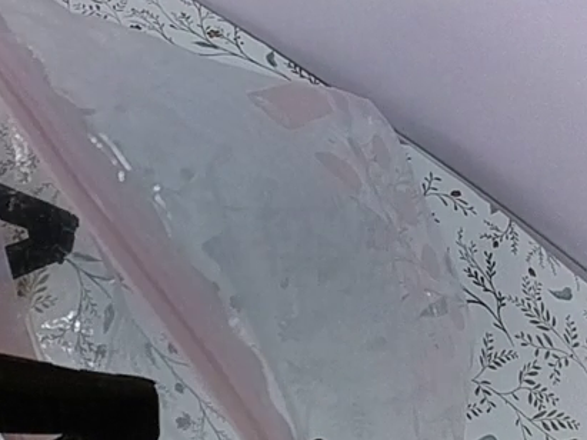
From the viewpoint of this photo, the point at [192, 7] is 540 millimeters away.
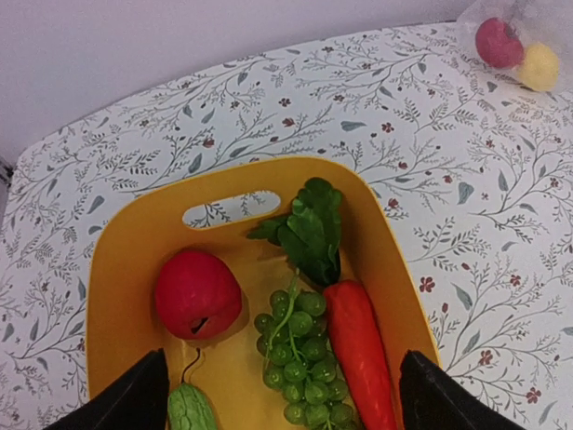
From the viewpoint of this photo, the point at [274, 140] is 384 millimeters away.
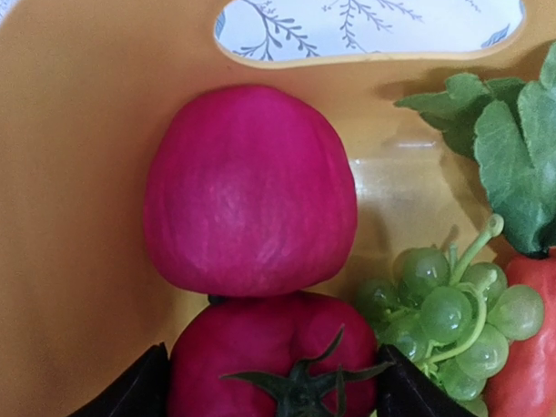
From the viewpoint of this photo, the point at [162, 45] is 70 millimeters away.
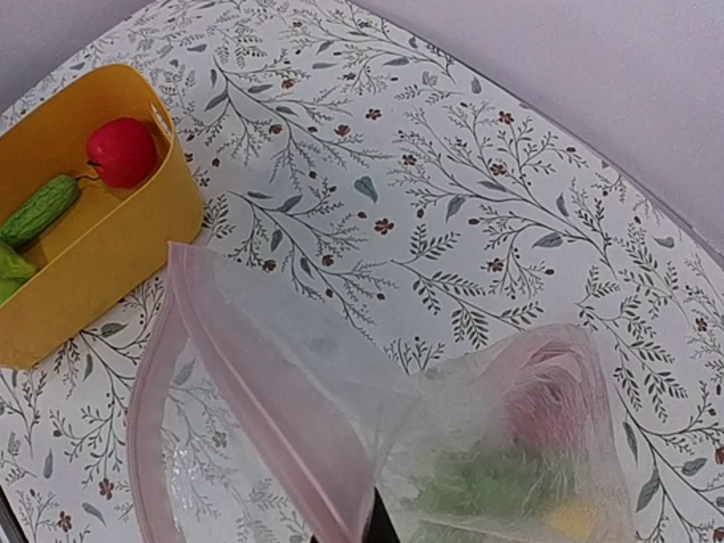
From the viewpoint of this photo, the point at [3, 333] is 297 millimeters away.
